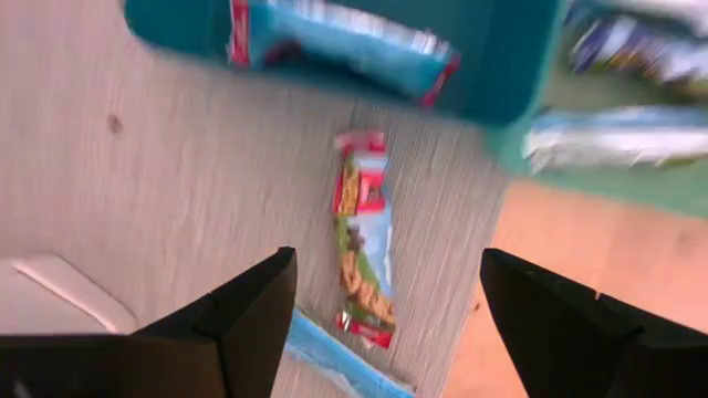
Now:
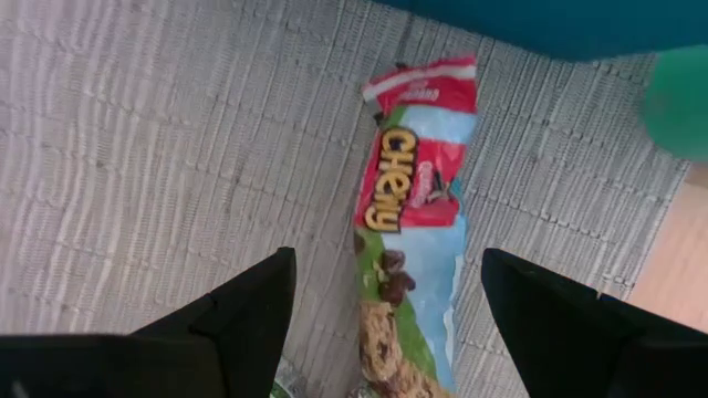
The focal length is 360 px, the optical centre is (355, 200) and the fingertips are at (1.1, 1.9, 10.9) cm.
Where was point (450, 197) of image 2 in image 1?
[380, 196]
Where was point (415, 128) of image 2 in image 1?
[359, 163]
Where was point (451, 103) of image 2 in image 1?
[375, 152]
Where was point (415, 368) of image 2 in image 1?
[368, 284]
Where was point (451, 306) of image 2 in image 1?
[387, 254]
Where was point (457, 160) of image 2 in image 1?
[381, 178]
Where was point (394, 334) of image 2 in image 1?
[356, 268]
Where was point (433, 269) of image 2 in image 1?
[375, 233]
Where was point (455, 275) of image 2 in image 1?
[388, 237]
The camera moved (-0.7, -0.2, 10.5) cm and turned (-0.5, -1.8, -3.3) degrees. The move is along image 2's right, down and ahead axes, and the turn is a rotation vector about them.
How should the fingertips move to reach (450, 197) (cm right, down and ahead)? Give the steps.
Same point in image 1: (380, 196)
Lens distortion: small
Without the rotation = (380, 196) rotated by (0.5, 1.8, 3.3) degrees = (392, 195)
Shift in x = 392 - 450 = -58 px
Pixels from centre = 392 - 355 = 37 px
Depth = (focal length * move right - pixels from centre * move ahead) / shift = (360 * (-0.7) - 37 * 10.5) / (-58) = (-252 - 388.5) / (-58) = -640.5 / (-58) = 11.0 cm
Right of the camera = (x - centre x) * depth / focal length = (450 - 355) * 11.0 / 360 = 2.9 cm
Down from the camera = (y - centre y) * depth / focal length = (197 - 200) * 11.0 / 360 = -0.1 cm
Offset = (right, down, depth) - fingertips = (2.9, -0.1, 11.0) - (1.1, 1.9, 10.9) = (1.8, -2.0, 0.1) cm
Between the fingers? no
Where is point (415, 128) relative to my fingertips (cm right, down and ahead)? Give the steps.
Same point in image 1: (359, 163)
Lens distortion: small
Without the rotation = (359, 163) rotated by (0.5, 1.8, 3.3) degrees = (373, 160)
Shift in x = 373 - 415 = -42 px
Pixels from centre = 373 - 355 = 18 px
Depth = (focal length * move right - pixels from centre * move ahead) / shift = (360 * (-0.7) - 18 * 10.5) / (-42) = (-252 - 189) / (-42) = -441 / (-42) = 10.5 cm
Right of the camera = (x - centre x) * depth / focal length = (415 - 355) * 10.5 / 360 = 1.8 cm
Down from the camera = (y - centre y) * depth / focal length = (128 - 200) * 10.5 / 360 = -2.1 cm
Offset = (right, down, depth) - fingertips = (1.8, -2.1, 10.5) - (1.1, 1.9, 10.9) = (0.7, -4.0, -0.4) cm
Between the fingers? no
